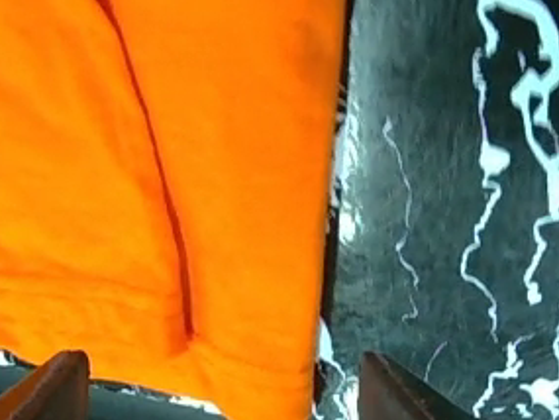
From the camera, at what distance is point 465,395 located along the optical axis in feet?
0.733

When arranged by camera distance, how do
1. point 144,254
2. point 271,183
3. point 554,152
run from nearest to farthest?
point 554,152 < point 271,183 < point 144,254

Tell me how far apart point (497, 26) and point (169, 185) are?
3.97 inches

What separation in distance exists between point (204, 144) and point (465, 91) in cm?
7.0

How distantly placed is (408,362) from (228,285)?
5.8 cm

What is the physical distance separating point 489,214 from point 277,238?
56 mm

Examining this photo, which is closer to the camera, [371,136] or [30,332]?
[371,136]

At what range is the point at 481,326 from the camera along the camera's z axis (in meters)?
0.212

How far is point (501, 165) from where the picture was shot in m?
0.190

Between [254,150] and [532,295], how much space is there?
3.20 inches

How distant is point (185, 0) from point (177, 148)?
0.135 feet

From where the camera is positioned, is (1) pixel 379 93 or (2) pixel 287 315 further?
(2) pixel 287 315

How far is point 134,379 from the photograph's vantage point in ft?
0.866

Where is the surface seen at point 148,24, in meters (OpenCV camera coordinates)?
(-0.035, -0.049, 0.205)

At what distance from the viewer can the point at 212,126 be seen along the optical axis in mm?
209

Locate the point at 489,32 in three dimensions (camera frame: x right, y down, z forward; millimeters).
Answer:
(47, -39, 178)

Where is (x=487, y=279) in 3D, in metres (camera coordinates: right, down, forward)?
(0.054, 0.019, 0.205)

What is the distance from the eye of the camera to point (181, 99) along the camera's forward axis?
21.0 centimetres

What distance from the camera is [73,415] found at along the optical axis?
0.132m

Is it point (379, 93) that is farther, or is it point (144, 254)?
point (144, 254)

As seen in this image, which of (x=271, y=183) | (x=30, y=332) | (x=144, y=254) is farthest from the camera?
(x=30, y=332)

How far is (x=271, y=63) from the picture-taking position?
0.633 ft

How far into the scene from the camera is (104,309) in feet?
0.831
